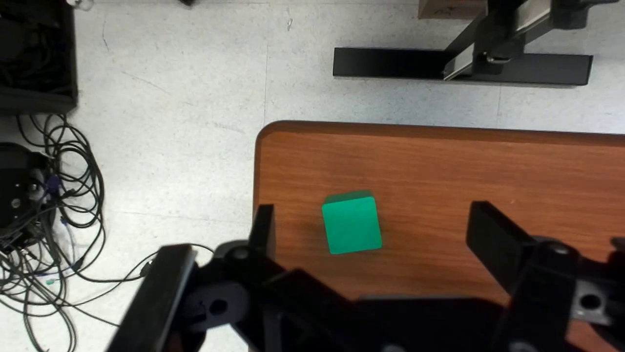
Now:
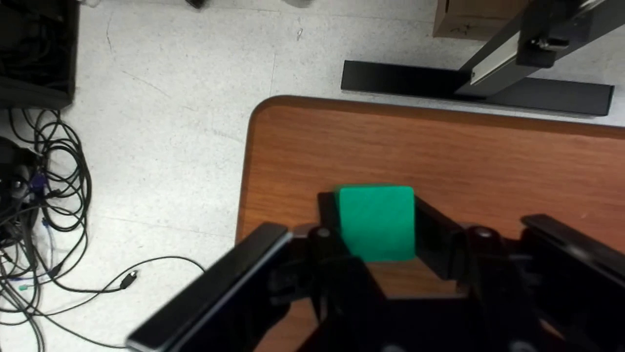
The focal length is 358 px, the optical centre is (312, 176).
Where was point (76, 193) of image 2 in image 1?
[90, 191]
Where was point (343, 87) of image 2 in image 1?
[334, 73]
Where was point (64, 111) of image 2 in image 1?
[69, 114]
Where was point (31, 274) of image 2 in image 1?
[56, 268]
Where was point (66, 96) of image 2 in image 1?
[70, 99]
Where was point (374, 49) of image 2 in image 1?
[362, 34]
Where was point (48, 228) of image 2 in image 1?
[66, 225]
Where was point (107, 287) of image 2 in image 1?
[128, 276]
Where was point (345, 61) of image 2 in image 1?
[335, 49]
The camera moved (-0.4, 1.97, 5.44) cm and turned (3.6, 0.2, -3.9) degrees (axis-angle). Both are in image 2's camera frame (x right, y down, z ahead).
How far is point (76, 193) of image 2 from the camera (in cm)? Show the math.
Same point in image 1: (90, 191)
Lens distortion: small
Without the rotation = (90, 191) rotated by (-3.6, -0.2, 3.9) degrees = (86, 198)
Shift in x = 86 - 76 = 10 px
Pixels from centre = 86 - 312 = -226 px
Depth = (focal length * move right - pixels from centre * move ahead) / shift = (358 * (-0.4) - (-226) * 5.44) / 10 = (-143.2 - (-1229.44)) / 10 = 1086.24 / 10 = 108.6 cm
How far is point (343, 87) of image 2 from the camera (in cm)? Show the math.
Same point in image 1: (334, 73)
Lens distortion: small
Without the rotation = (334, 73) rotated by (-3.6, -0.2, 3.9) degrees = (338, 99)
Shift in y = 99 - 87 = 12 px
Pixels from centre = 99 - 176 = -77 px
Depth = (focal length * move down - pixels from centre * move ahead) / shift = (358 * 1.97 - (-77) * 5.44) / 12 = (705.26 - (-418.88)) / 12 = 1124.14 / 12 = 93.7 cm
